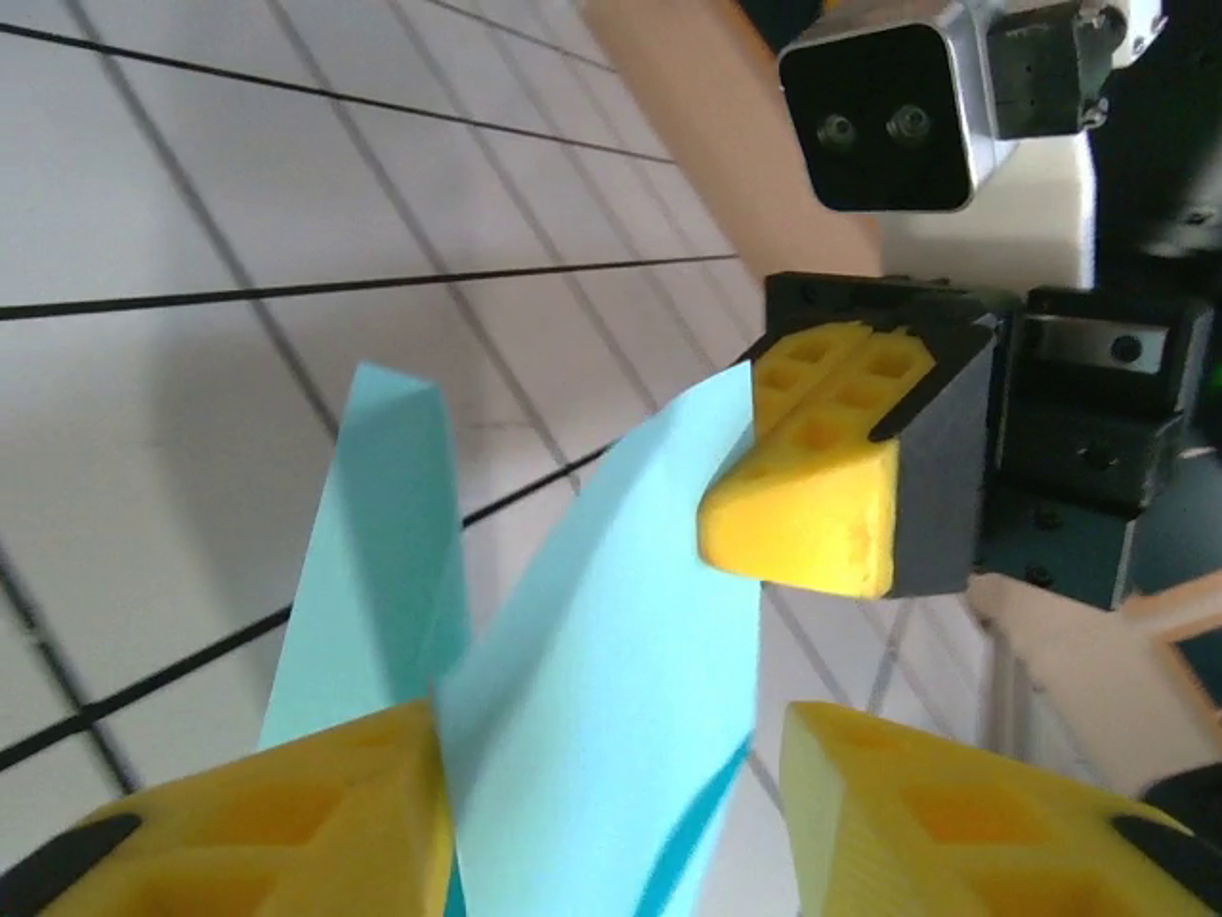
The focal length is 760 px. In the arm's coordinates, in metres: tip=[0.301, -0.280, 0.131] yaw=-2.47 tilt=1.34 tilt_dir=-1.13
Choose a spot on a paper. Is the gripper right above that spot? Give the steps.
Paper: pixel (611, 669)
Spot straight below the gripper: (558, 764)
Error right in the image ≈ 0.009 m
Error up in the image ≈ 0.017 m
Image right, in the arm's axes = (cos(yaw), sin(yaw)) = (cos(-2.47), sin(-2.47)) = (-0.783, -0.622)
Image up, in the arm's axes = (-sin(yaw), cos(yaw)) = (0.622, -0.783)
Move = error right × image right + error up × image up = 0.009 × (-0.783, -0.622) + 0.017 × (0.622, -0.783) = (0.004, -0.019) m
Target = tip + move = (0.301, -0.280) + (0.004, -0.019) = (0.305, -0.299) m
Distance to move = √(0.004² + (-0.019)²) = 0.019 m
Lined up (within 0.02 m)? 0.019 < 0.02, so yes
